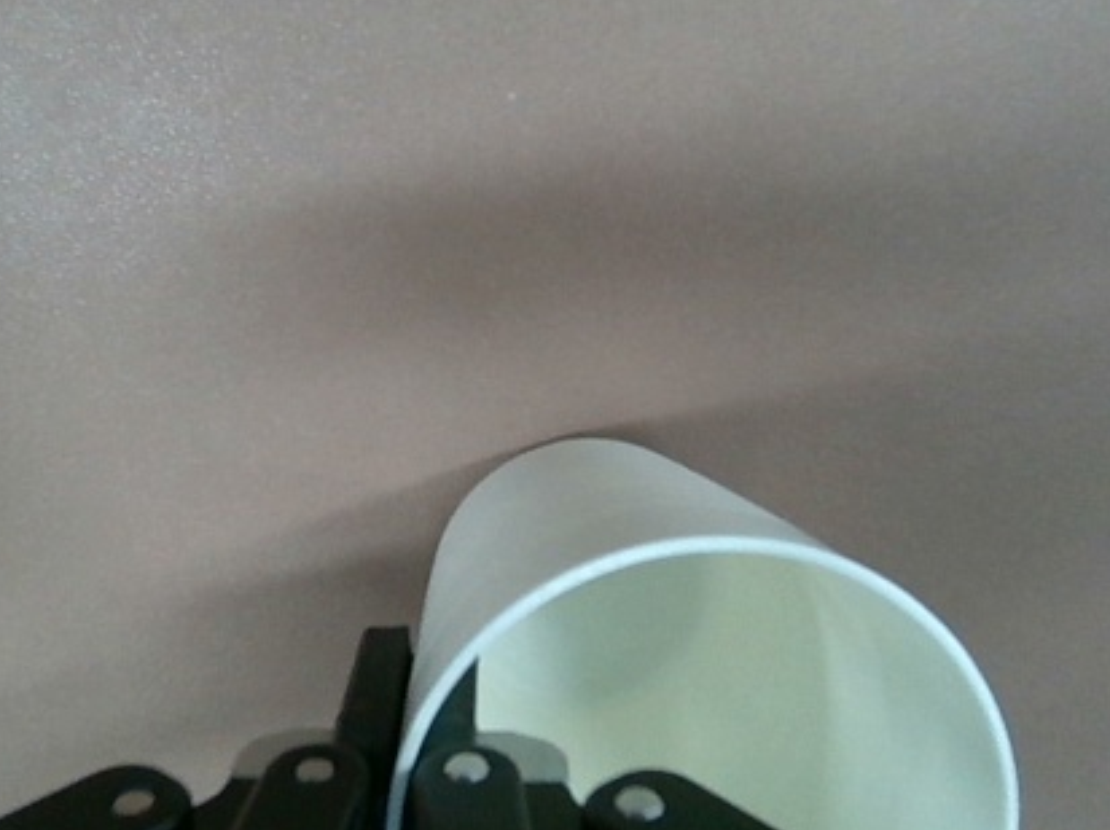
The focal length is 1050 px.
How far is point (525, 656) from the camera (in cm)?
20.1
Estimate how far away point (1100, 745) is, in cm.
21.2
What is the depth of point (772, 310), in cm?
19.6
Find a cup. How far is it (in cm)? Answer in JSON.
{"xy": [649, 624], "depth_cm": 20.1}
